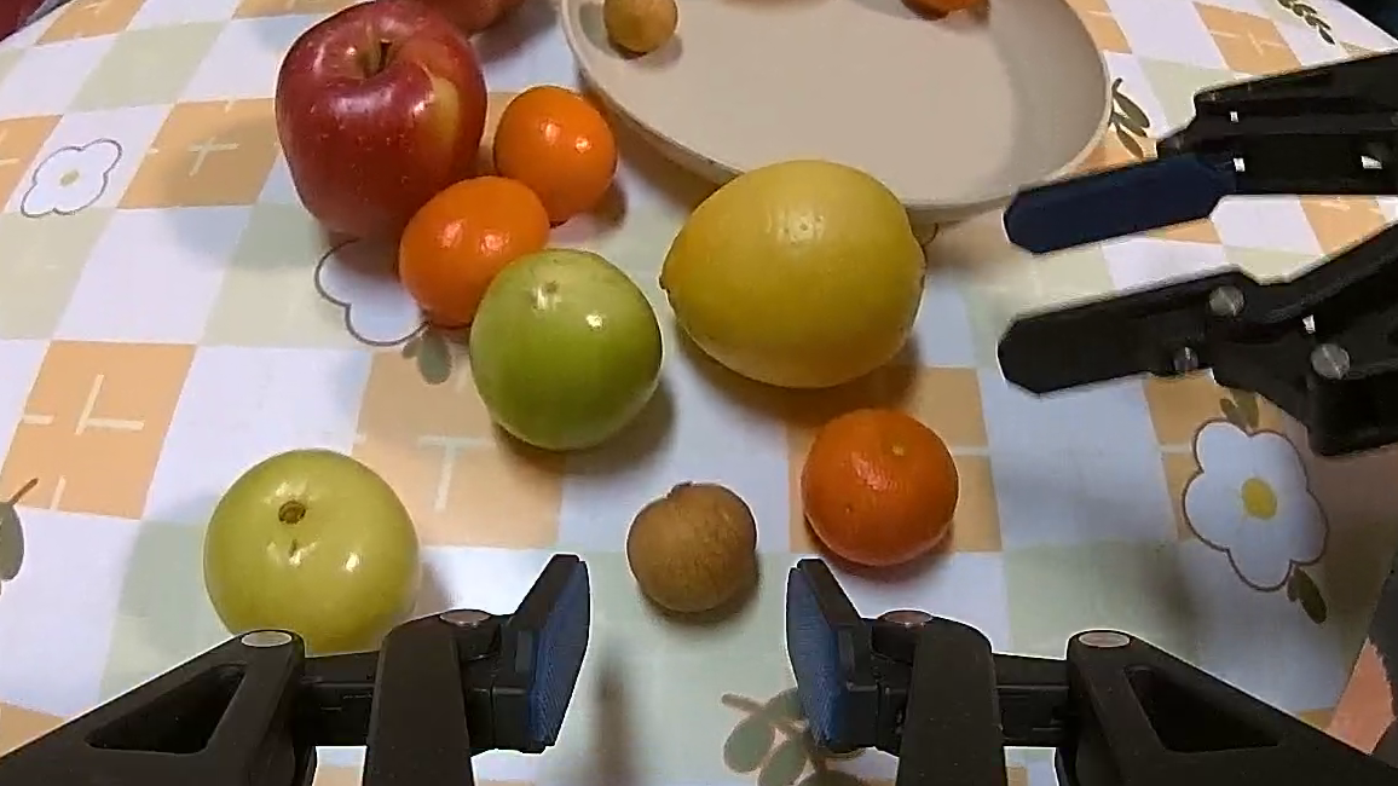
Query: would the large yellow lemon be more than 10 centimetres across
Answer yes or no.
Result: no
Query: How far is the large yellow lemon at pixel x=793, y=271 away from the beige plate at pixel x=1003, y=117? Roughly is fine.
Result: 15 centimetres
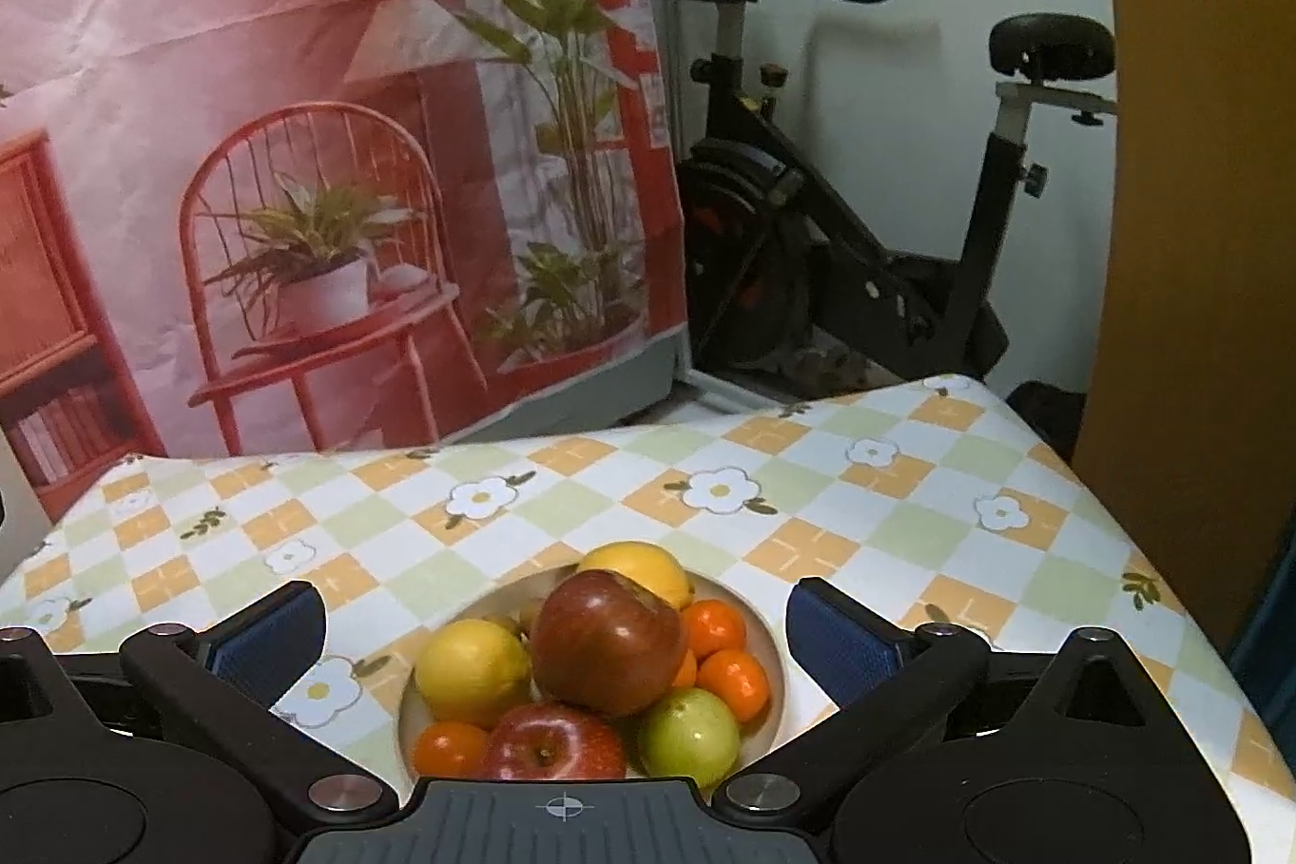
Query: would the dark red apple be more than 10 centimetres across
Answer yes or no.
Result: no
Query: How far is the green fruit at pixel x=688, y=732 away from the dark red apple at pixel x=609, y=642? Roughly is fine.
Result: 5 centimetres
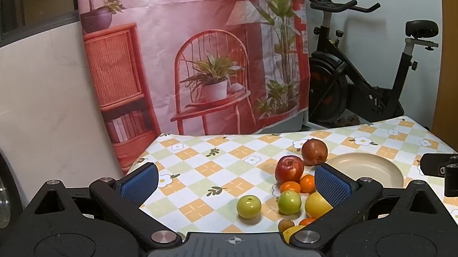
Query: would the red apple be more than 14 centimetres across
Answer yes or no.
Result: no
